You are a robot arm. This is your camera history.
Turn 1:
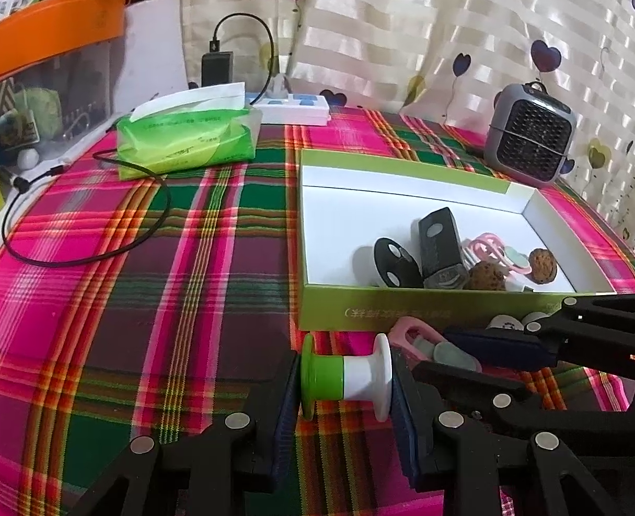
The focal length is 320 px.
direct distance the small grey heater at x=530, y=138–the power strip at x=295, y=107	31 centimetres
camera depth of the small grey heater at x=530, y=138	34 centimetres
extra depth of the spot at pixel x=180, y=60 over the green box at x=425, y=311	26 centimetres
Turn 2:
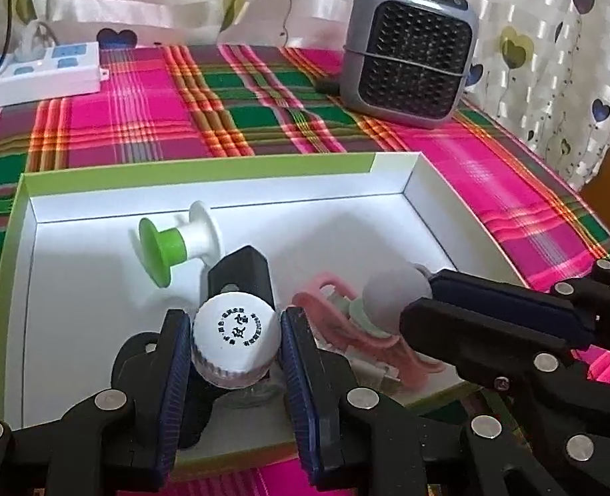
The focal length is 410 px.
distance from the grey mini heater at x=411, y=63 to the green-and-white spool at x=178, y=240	26 centimetres
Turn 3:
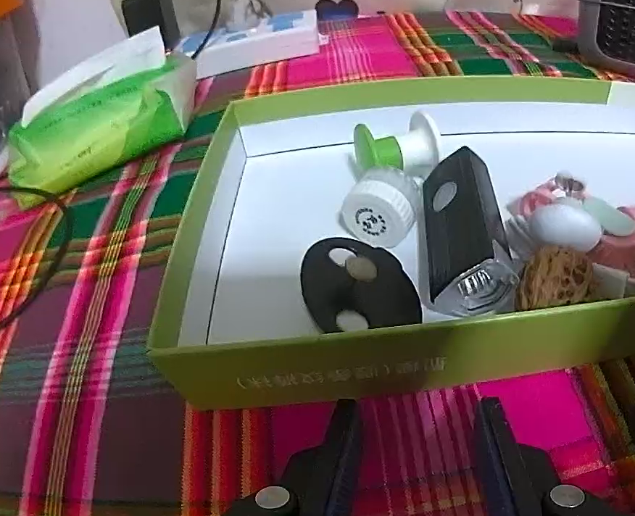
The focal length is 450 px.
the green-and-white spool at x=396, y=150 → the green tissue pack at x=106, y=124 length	19 centimetres
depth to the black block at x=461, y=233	14 centimetres
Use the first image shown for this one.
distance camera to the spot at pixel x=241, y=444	7 centimetres
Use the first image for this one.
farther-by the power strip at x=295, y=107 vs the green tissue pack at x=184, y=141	12 centimetres
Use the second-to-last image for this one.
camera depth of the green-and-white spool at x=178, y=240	18 centimetres
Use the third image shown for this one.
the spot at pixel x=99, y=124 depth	26 centimetres
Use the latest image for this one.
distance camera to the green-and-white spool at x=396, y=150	18 centimetres
